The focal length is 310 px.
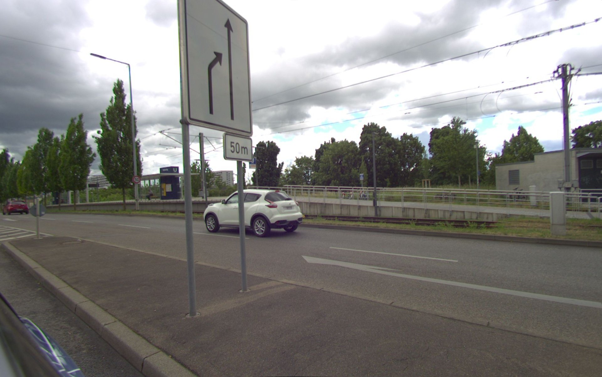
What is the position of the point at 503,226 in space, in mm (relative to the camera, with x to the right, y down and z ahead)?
(7142, 1315, 10792)

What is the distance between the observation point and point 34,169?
3807cm

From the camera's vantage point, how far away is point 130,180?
25.6 meters

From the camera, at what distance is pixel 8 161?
57.4m

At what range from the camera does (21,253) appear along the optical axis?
748 cm

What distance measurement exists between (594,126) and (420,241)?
47.2 meters

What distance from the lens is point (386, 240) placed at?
9043 mm

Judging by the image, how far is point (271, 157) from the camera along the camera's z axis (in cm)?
5791

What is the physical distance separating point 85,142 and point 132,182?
1496 cm

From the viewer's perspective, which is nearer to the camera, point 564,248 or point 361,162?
point 564,248

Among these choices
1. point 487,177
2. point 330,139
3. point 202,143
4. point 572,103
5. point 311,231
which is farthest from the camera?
point 330,139

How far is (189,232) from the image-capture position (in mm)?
11900

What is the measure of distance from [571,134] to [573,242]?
50.5ft

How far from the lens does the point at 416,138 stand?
47.3 m

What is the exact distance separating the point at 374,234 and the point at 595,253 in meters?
5.19

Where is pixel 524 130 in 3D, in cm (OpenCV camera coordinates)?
(2987, -724, 4089)

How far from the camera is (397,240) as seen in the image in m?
9.10

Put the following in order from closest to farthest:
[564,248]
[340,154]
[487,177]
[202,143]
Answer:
[564,248] < [202,143] < [487,177] < [340,154]

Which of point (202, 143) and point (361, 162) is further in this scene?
point (361, 162)

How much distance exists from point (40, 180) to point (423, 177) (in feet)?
159

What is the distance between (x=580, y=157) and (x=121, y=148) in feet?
114

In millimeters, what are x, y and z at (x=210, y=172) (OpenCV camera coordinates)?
(-14604, -2478, 53463)

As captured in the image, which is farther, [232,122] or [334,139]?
[334,139]
